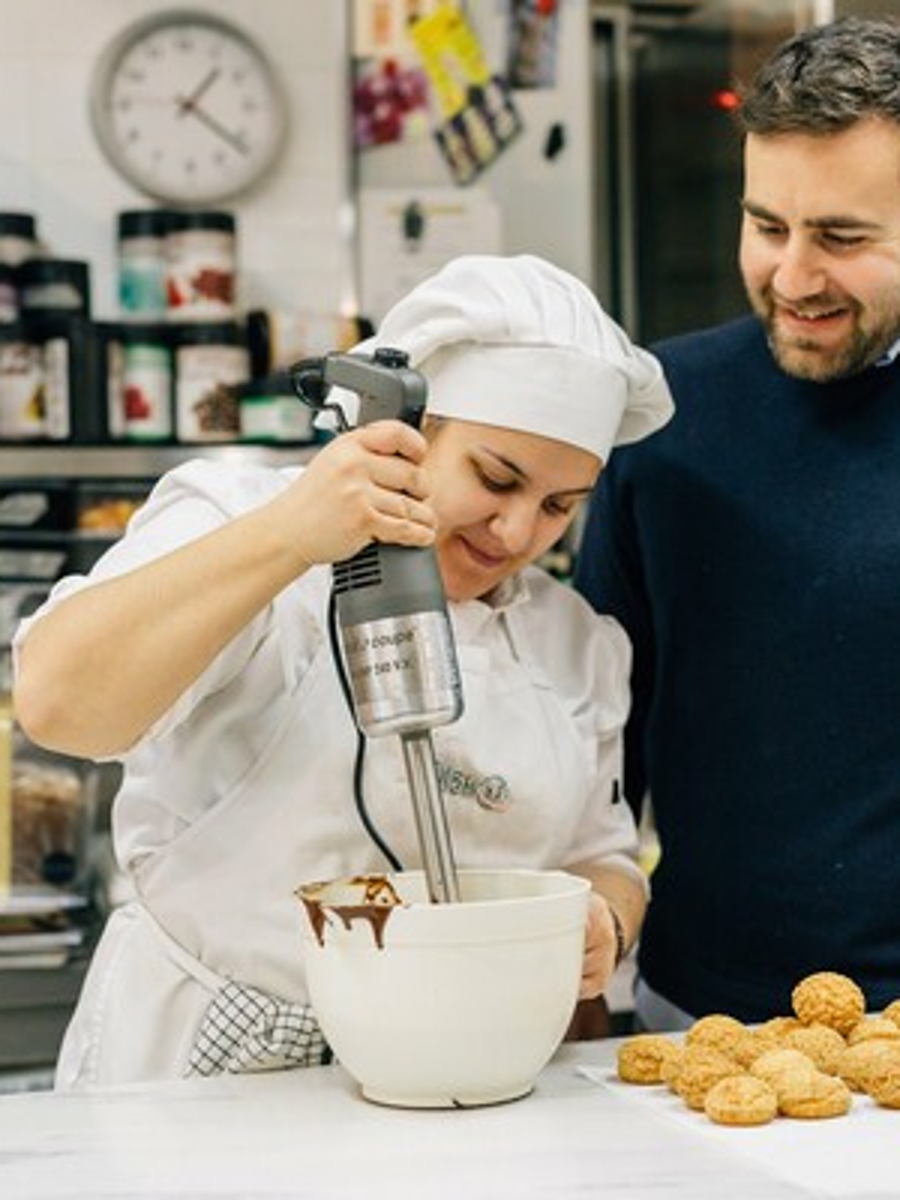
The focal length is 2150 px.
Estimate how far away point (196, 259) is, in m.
3.229
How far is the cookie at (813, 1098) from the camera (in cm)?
137.7
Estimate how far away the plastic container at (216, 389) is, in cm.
313.7
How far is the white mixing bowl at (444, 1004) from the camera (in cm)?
137.6
